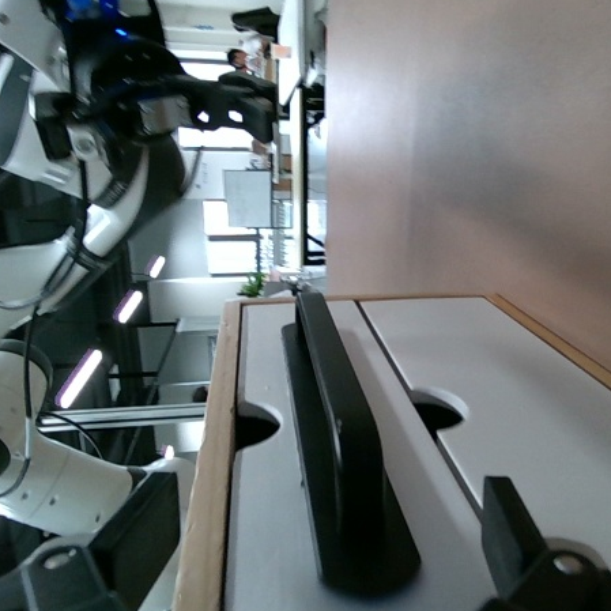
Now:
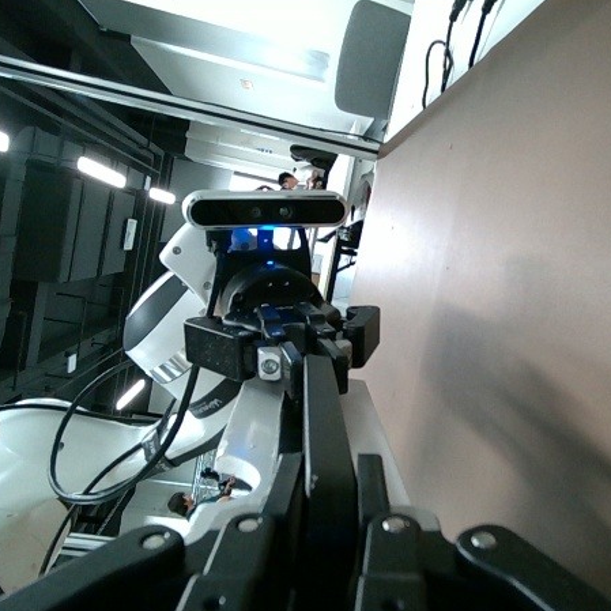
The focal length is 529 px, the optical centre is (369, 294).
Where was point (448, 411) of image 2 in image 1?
[450, 150]
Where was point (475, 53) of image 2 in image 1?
out of view
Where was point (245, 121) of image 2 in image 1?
out of view
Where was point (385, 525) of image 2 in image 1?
on the gripper
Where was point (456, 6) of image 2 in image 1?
out of view
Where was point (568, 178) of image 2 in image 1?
out of view
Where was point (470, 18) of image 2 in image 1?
out of view
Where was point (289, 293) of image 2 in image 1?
moved
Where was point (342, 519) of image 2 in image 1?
moved
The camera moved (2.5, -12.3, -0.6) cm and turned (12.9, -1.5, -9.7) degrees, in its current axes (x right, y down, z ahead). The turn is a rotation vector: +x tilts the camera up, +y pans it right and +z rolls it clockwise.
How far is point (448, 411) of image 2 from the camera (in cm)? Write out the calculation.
Match in image 1: (450, 150)
Lens distortion: small
Without the rotation = (450, 150) rotated by (-12.9, 1.5, 9.7) degrees = (474, 288)
Shift in y = 288 − 411 = -123 px
Pixels from centre = 288 − 294 = -6 px
Depth = (focal length × move down − pixels from centre × move ahead) / shift = (529 × (-12.3) − (-6) × (-0.6)) / (-123) = (-6506.7 − 3.6) / (-123) = -6510.3 / (-123) = 52.9 cm
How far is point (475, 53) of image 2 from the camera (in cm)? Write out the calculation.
Match in image 1: out of view, so can't triangulate
Depth by eye ≈ 67.6 cm
